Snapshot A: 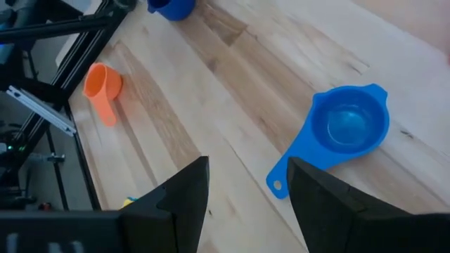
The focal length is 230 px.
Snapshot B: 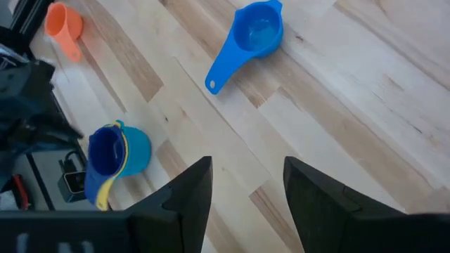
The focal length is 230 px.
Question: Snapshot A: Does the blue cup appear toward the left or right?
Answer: right

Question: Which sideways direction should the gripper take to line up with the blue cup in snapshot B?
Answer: left

